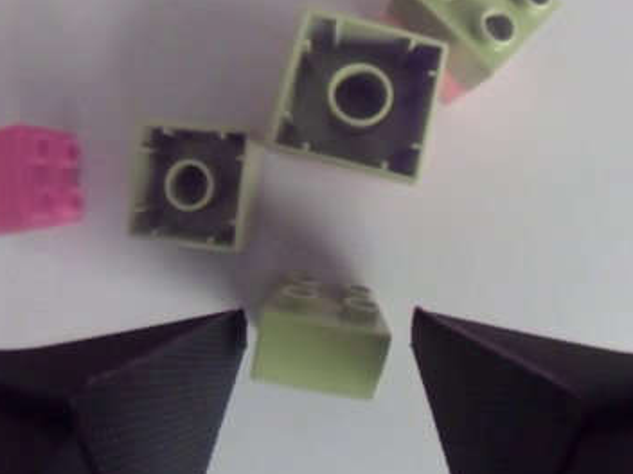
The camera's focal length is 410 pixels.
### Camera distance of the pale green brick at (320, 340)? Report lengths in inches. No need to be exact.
About 4 in.

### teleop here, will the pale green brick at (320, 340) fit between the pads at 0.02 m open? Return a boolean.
False

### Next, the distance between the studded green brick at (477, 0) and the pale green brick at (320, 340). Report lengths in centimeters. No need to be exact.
9 cm or so.

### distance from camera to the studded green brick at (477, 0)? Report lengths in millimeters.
Looks like 82 mm.

